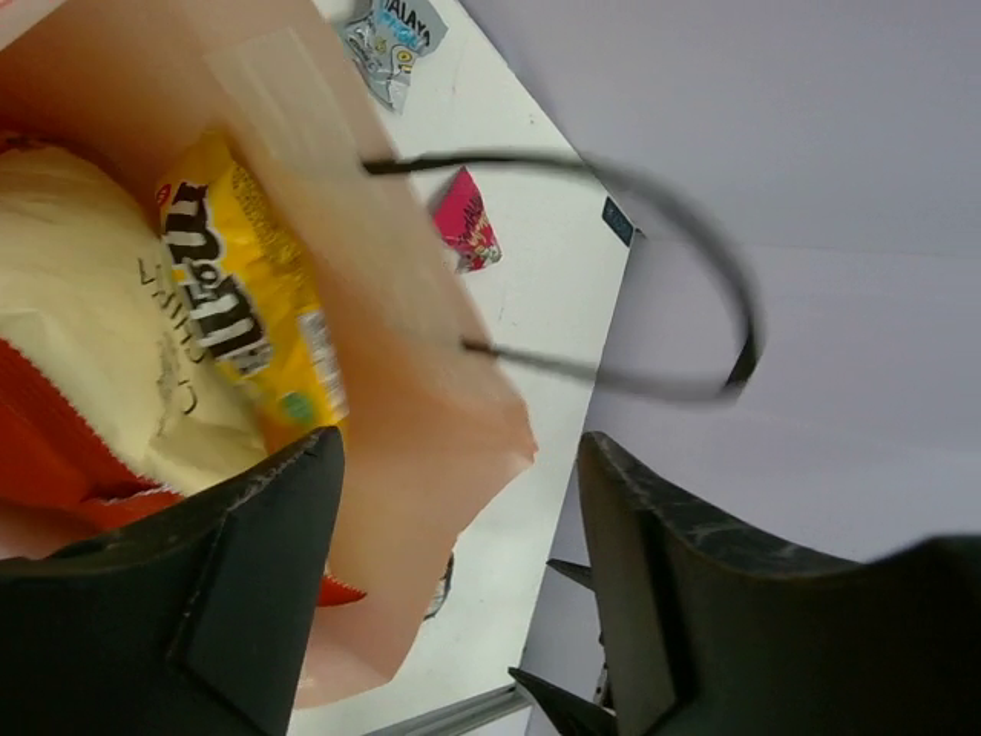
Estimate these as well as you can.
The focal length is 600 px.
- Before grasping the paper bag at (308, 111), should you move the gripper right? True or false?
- false
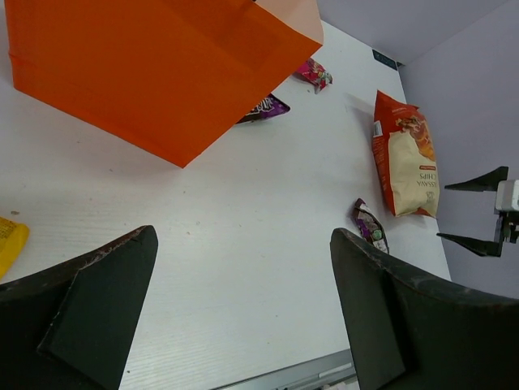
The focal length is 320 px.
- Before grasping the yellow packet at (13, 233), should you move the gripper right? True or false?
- false
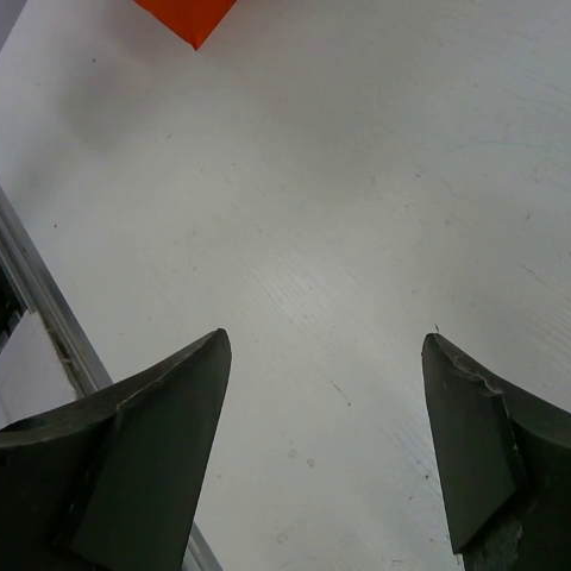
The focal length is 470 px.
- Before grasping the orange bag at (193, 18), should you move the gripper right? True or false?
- false
